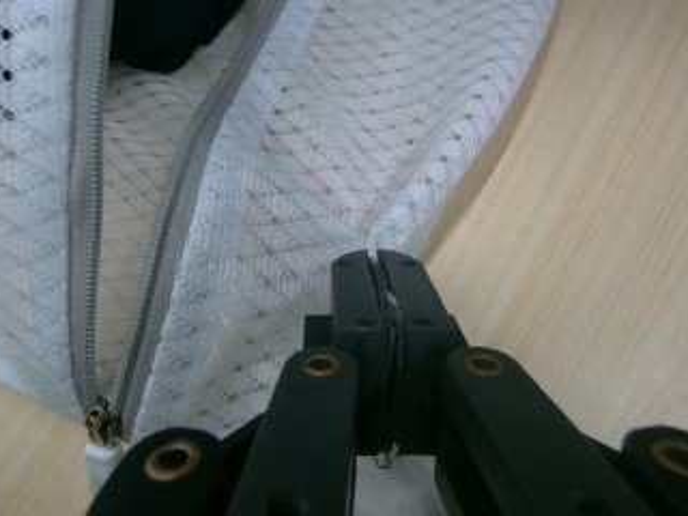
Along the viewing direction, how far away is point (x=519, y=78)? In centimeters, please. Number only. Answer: 12.9
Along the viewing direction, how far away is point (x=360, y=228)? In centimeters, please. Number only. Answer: 11.1
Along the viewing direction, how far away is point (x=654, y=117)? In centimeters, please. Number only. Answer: 13.4
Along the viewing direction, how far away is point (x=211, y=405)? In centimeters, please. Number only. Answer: 9.6
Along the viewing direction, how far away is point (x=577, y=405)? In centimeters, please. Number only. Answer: 11.1
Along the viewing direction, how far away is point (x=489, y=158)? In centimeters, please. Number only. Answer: 12.3
